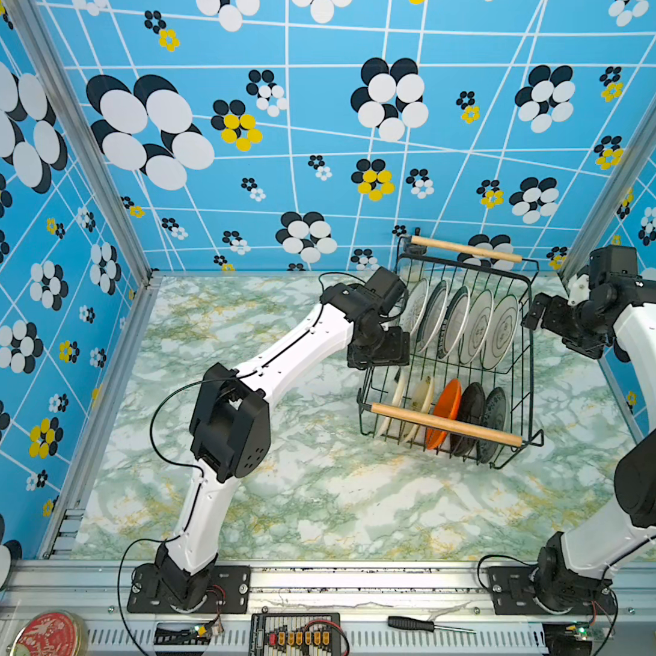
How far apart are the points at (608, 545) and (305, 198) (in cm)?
88.2
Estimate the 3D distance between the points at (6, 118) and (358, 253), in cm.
80.7
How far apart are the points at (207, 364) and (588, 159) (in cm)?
99.6
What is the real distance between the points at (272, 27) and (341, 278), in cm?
61.1
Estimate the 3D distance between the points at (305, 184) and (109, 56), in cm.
45.6
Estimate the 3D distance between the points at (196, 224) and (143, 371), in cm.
39.2
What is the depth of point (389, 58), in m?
0.84
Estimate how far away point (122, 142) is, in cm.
96.3
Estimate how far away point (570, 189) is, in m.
1.07
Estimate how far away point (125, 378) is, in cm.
103.8
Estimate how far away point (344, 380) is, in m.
1.01
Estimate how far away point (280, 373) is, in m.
0.55
